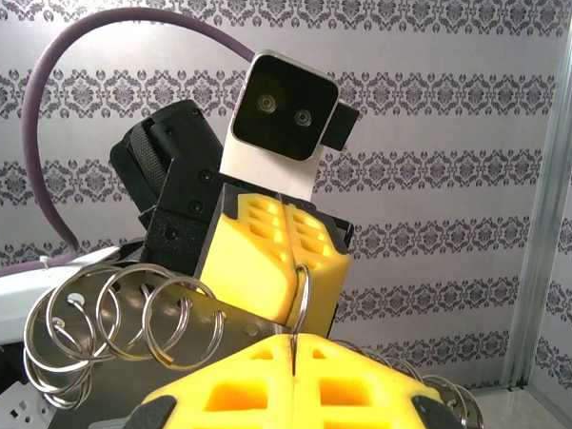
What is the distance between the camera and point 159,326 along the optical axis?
0.343 ft

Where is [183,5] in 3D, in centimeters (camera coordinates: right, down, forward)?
(-15.3, -31.1, 55.4)

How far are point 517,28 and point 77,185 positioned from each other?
79.0 cm

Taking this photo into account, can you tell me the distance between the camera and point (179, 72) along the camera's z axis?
0.581 m

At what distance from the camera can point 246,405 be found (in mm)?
74

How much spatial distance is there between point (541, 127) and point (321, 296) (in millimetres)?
770

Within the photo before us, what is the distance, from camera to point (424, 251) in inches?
28.94

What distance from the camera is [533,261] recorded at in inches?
30.08

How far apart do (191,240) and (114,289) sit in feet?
0.239

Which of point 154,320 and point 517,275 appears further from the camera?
point 517,275

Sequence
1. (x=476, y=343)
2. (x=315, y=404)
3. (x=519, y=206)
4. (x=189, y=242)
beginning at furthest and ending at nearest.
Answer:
(x=476, y=343) → (x=519, y=206) → (x=189, y=242) → (x=315, y=404)

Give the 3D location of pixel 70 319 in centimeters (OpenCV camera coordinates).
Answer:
(-5.9, 2.9, 10.3)

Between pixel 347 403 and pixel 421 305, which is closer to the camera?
pixel 347 403

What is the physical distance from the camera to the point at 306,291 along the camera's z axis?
110 millimetres

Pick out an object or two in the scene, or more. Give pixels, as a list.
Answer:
- thin purple cable (141, 15)
- thin keyring (305, 300)

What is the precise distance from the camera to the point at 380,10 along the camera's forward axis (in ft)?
1.955

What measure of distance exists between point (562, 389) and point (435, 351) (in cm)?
25.0

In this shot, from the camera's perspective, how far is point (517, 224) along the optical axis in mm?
749
